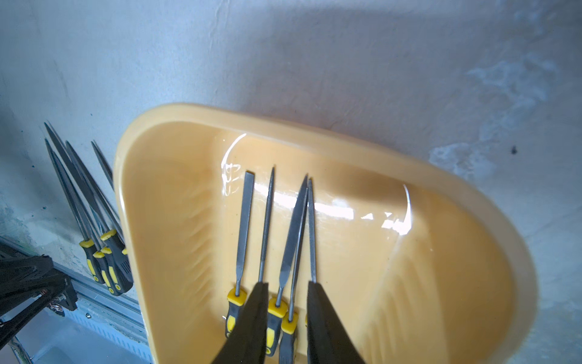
left or right of the jaws: the stored files at pixel (x=244, y=220)
left
How far should I advance the hand so its fingertips are level with the stored files at pixel (x=244, y=220)?
6.7 cm
